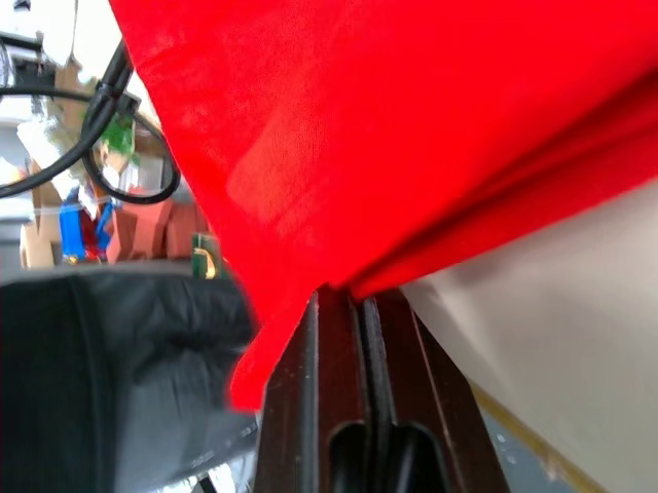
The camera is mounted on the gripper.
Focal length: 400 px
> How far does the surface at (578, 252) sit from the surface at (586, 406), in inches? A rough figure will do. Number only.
1
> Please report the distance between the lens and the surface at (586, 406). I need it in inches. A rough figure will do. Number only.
3
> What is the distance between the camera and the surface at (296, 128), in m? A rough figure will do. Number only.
0.10
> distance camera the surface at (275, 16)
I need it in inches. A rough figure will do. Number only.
4
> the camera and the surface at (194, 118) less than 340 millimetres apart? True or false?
True
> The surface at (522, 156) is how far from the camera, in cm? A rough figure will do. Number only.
7
